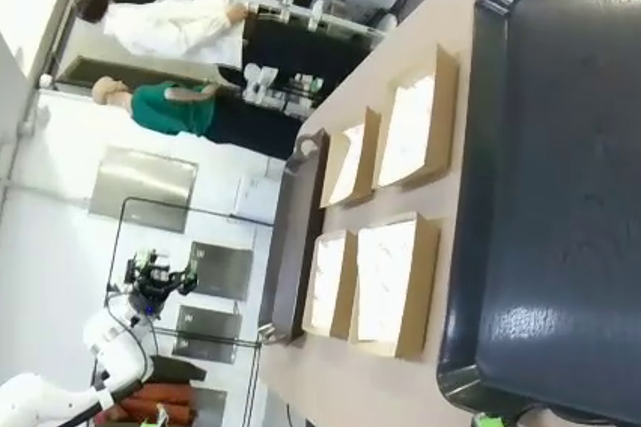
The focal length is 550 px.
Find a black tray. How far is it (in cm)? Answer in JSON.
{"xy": [614, 283], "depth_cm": 29.4}
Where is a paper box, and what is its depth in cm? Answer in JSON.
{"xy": [397, 248], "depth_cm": 58.1}
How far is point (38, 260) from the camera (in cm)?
383.6
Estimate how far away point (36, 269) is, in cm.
382.8
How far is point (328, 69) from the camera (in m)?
2.45
